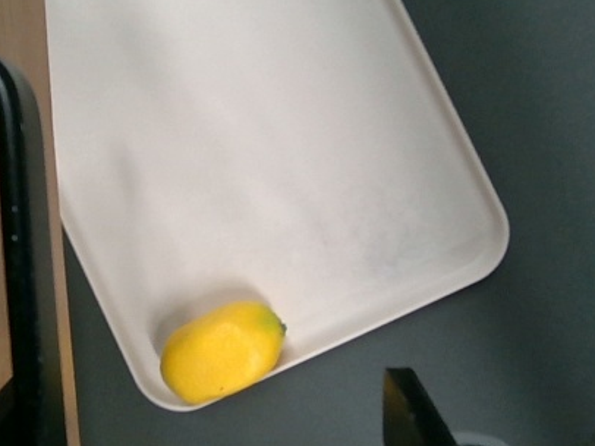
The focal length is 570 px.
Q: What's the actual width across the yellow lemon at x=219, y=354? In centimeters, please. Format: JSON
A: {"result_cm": 5.2}
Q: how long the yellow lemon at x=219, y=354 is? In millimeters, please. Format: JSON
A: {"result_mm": 83}
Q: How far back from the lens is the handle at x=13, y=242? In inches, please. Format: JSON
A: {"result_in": 4.8}
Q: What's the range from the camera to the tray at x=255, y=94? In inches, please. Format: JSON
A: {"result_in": 15.2}
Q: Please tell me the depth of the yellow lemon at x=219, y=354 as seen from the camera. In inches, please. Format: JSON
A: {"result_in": 13.5}
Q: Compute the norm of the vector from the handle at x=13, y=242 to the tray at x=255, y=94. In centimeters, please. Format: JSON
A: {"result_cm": 28.1}
